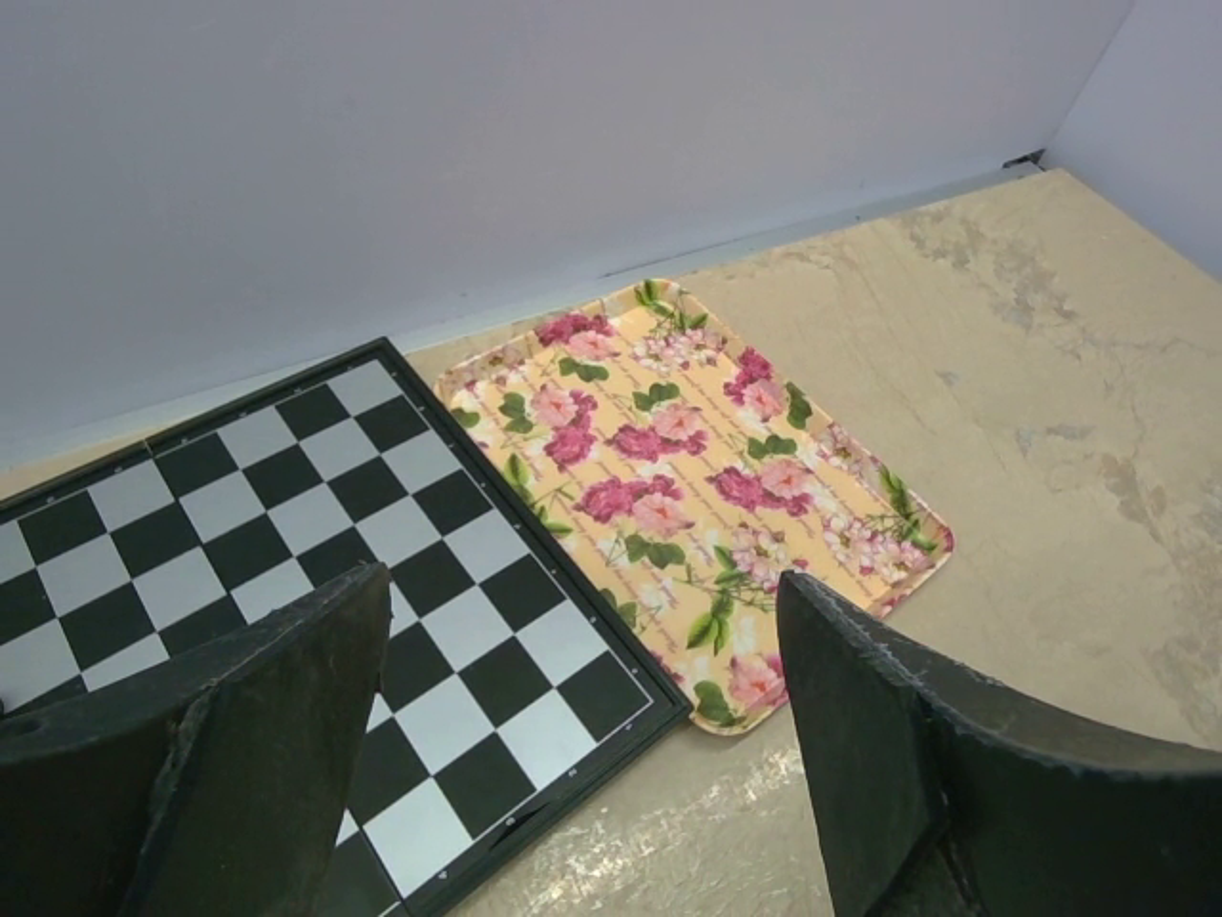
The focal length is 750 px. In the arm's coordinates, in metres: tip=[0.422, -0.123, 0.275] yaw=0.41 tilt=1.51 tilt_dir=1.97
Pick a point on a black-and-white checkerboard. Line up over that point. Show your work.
Black-and-white checkerboard: at (520, 692)
Spot straight below the gripper: (565, 851)
Gap right in the picture ≈ -0.025 m
Gap up in the picture ≈ 0.068 m
Picture right, in the arm's axes = (cos(yaw), sin(yaw)) = (cos(0.41), sin(0.41)) = (0.917, 0.399)
Picture up, in the arm's axes = (-sin(yaw), cos(yaw)) = (-0.399, 0.917)
Move = gap right × picture right + gap up × picture up = -0.025 × (0.917, 0.399) + 0.068 × (-0.399, 0.917) = (-0.050, 0.052) m
Goal = tip + move = (0.422, -0.123) + (-0.050, 0.052) = (0.372, -0.071) m
Distance to move = √((-0.050)² + 0.052²) = 0.072 m
Lined up to begin with (within 0.02 m)? 0.072 ≥ 0.02, so no
